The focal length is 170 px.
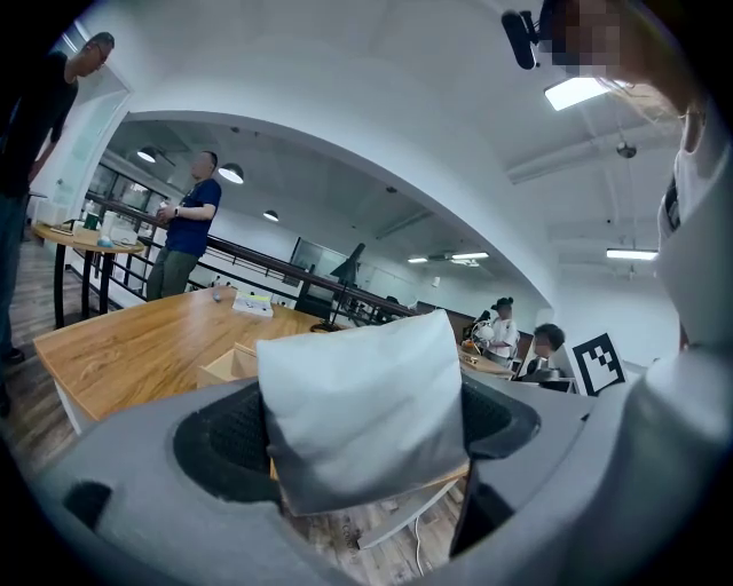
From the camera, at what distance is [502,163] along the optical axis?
1857 millimetres

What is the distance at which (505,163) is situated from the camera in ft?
6.113

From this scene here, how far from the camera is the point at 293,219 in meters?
5.925

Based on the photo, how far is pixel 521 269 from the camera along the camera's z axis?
7.119 feet

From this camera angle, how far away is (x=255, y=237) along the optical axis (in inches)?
220.80

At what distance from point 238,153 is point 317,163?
7.342 feet

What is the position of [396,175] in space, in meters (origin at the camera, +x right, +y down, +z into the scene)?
(0.270, -1.099, 1.435)

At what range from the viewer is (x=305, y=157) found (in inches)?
129.50

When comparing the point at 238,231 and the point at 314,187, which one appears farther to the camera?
the point at 238,231

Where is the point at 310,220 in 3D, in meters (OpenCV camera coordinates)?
(-2.172, -2.754, 6.140)

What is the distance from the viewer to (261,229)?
18.487ft

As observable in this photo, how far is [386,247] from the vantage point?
23.587 feet

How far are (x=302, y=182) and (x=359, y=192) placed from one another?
1710mm

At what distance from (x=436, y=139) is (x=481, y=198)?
0.924m

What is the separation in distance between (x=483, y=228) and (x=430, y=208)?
754 mm

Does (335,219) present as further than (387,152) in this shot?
Yes

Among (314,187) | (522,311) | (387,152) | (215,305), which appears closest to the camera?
(215,305)
